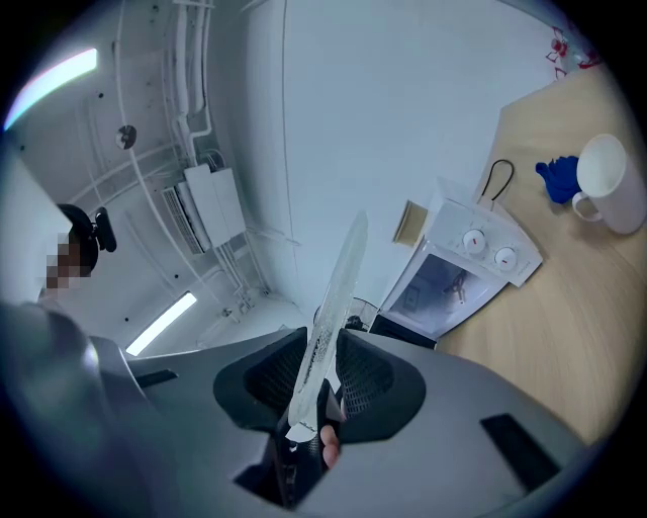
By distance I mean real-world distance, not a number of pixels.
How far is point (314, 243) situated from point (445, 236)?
1436 millimetres

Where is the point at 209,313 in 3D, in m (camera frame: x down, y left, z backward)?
(1.034, 1.897, -2.158)

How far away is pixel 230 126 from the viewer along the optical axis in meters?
1.277

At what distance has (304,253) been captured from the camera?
1.819 metres

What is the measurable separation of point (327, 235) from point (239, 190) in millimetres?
1370

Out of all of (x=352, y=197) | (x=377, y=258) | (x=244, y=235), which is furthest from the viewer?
(x=244, y=235)

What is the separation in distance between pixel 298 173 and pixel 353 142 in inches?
21.77

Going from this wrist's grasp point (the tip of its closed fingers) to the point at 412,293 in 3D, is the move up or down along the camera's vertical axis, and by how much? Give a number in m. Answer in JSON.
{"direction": "down", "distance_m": 0.116}

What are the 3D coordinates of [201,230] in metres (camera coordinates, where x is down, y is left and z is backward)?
(-0.253, 1.369, -1.478)

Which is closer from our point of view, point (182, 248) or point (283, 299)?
point (182, 248)

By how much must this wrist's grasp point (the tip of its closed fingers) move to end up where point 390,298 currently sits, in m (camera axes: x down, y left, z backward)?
(0.094, -0.226, -0.341)

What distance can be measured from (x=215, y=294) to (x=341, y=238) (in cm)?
226.8

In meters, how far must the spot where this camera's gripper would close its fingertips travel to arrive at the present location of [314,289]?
2.131

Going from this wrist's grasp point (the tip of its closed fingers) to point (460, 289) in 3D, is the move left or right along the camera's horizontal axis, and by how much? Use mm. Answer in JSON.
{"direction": "right", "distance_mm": 453}

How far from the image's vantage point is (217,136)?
1370mm

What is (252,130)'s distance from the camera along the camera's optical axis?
1.183m

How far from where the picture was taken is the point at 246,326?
2588 mm

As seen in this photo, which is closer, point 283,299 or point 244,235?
point 244,235

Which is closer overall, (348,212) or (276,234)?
(348,212)

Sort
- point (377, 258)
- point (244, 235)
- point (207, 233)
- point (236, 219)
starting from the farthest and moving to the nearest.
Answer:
point (244, 235), point (236, 219), point (207, 233), point (377, 258)

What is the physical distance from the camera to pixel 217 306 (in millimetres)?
2267

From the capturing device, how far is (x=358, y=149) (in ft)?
2.898

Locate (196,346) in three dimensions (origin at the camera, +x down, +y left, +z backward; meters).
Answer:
(1.589, 2.104, -1.901)

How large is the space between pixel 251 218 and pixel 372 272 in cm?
178.6

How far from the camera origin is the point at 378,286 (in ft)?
4.940

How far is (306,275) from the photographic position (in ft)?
6.822

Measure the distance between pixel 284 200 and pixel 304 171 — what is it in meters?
0.428
